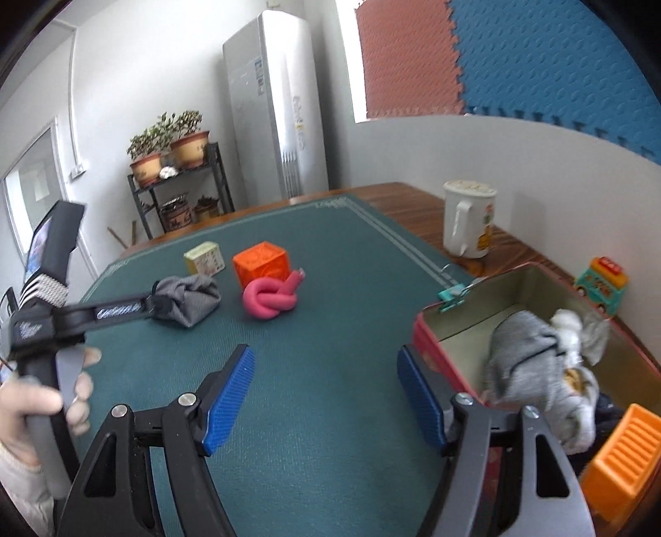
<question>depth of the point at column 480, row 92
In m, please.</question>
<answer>0.355</answer>
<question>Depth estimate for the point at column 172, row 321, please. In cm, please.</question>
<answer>30.5</answer>
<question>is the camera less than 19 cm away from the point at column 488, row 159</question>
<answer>nope</answer>
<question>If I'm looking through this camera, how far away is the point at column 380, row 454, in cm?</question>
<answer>14.5</answer>
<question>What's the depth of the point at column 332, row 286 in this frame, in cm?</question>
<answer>32.5</answer>
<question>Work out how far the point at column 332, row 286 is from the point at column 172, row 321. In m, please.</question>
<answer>0.228</answer>
